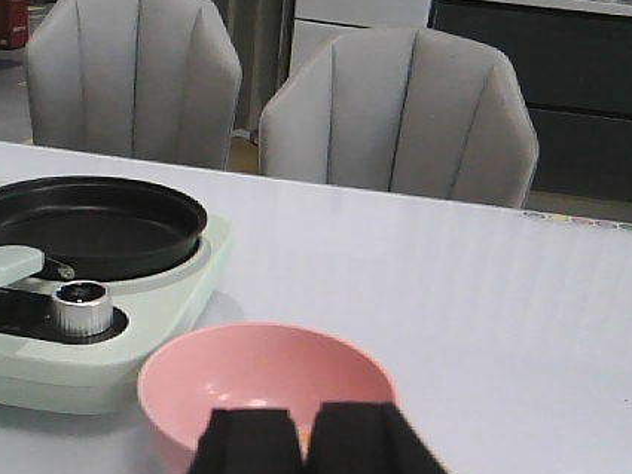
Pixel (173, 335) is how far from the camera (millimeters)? Somewhere near 416 mm.
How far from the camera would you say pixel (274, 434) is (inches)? It's about 4.1 in away.
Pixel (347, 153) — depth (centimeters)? It's roughly 134.7 cm from the lens.
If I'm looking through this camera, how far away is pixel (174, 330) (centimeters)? About 41.9 cm.
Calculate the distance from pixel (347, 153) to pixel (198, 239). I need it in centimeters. approx 84.4 cm
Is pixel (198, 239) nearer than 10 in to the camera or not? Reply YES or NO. NO
